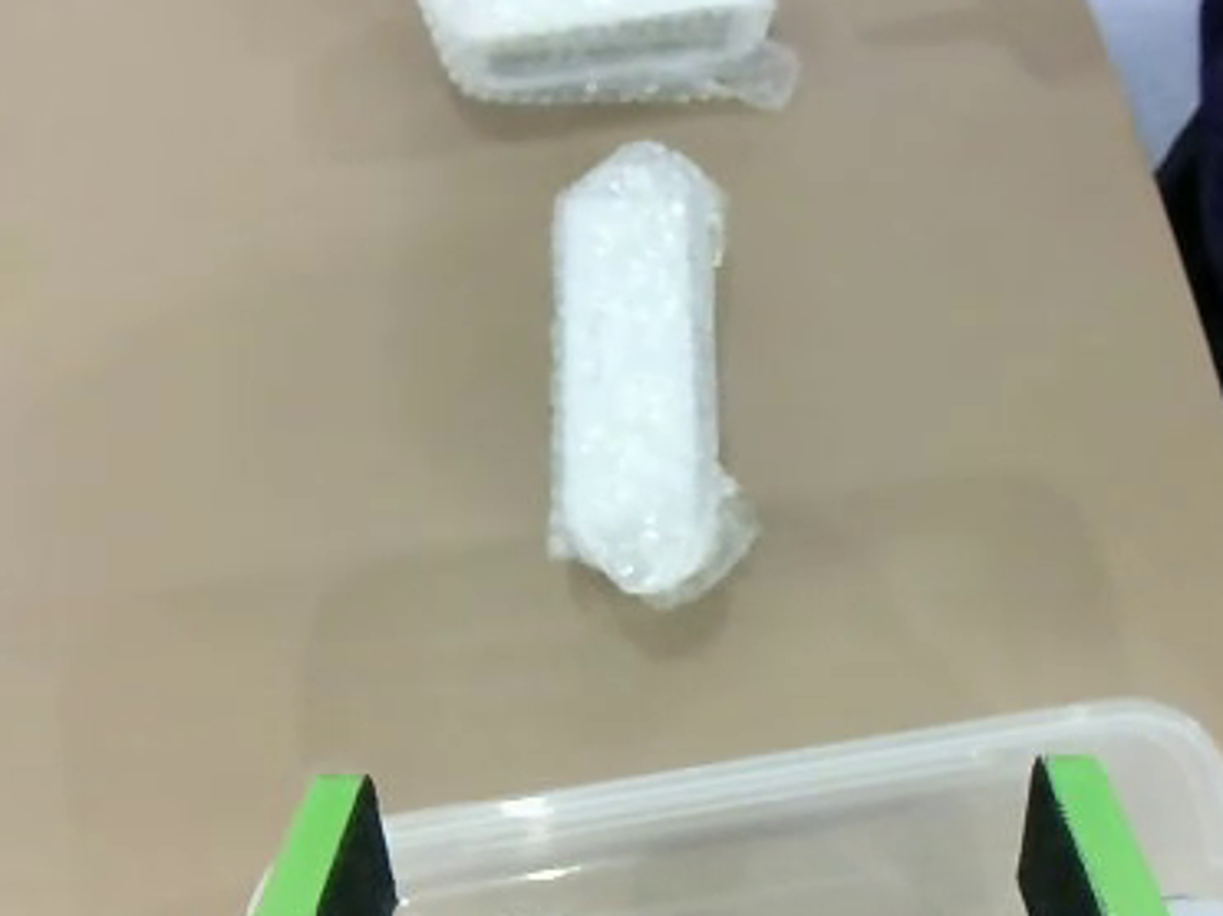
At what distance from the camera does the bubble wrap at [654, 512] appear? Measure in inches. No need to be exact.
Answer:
about 16 in
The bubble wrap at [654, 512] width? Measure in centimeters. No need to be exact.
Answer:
about 6 cm
